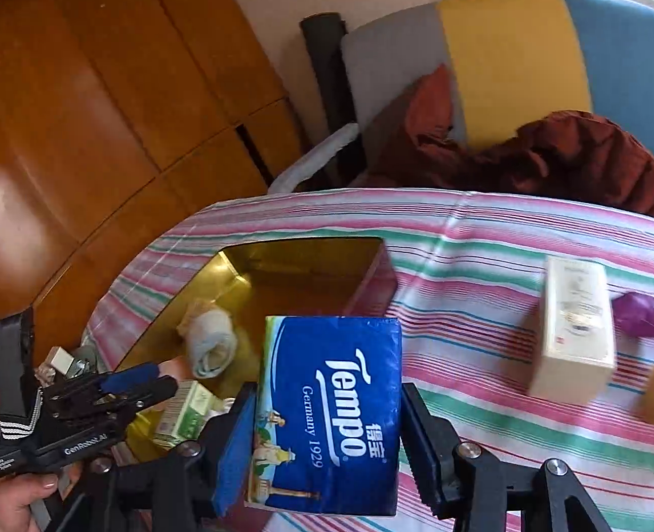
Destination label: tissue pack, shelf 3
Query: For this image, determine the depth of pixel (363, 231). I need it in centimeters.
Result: 40.3 cm
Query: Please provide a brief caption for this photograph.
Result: Gripper holding a blue Tempo pack
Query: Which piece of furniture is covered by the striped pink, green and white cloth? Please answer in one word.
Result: Table
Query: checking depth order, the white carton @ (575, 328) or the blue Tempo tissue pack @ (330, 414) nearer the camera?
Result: The blue Tempo tissue pack
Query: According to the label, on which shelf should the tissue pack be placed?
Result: The tissue pack should be placed on shelf 3.
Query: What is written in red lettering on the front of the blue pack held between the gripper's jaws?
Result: The lettering is white, reading "Tempo".
